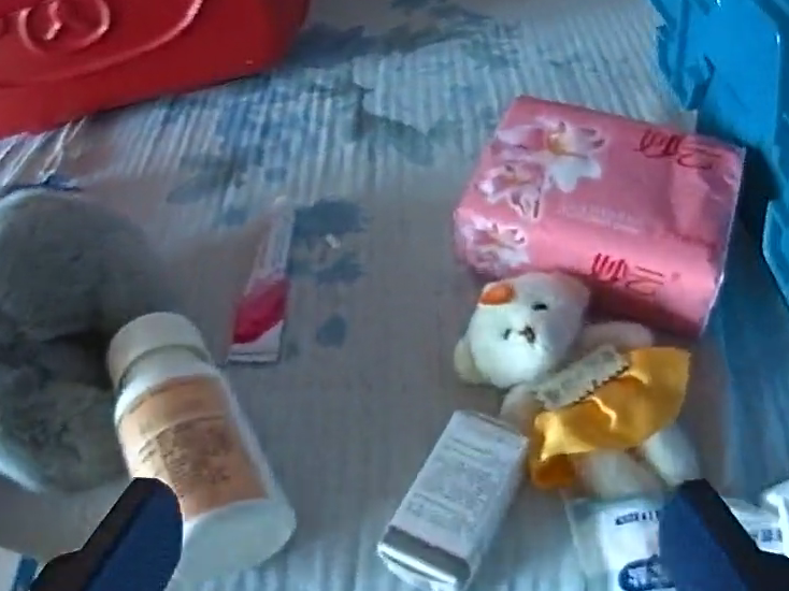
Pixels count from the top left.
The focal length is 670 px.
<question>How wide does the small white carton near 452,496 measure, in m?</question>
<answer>~0.031 meters.</answer>
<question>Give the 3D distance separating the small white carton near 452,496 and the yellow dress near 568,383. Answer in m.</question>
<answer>~0.053 meters.</answer>
